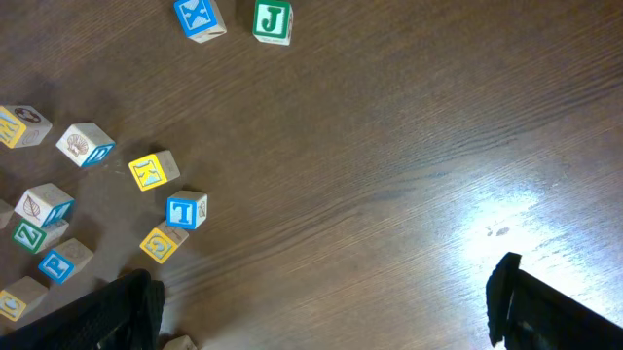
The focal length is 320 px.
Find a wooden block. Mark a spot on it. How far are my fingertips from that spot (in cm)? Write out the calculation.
Where the fingertips would meet: pixel (308, 289), depth ≈ 9.5 cm
Wooden block: pixel (85, 144), depth ≈ 30.4 cm
Ahead = object depth - fingertip depth = 30.4 - 9.5 = 20.9 cm
Right of the fingertips ≈ -21.7 cm
Down from the fingertips ≈ -6.4 cm
Straight-line distance = √(ahead² + right² + down²) = √(20.9² + (-21.7)² + (-6.4)²) = 30.8 cm
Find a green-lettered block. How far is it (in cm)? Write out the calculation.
Position in the image: (274, 19)
Edges: (254, 20), (291, 24)
Span in pixels = √((291 - 254)² + (24 - 20)²) = 37 px
True span ≈ 3.4 cm
Distance = focal length × true span / span in pixels = 320 × 3.4 / 37 = 29.4 cm
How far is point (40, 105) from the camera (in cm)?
33.0
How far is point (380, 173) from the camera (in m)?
0.330
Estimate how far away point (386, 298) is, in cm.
36.1
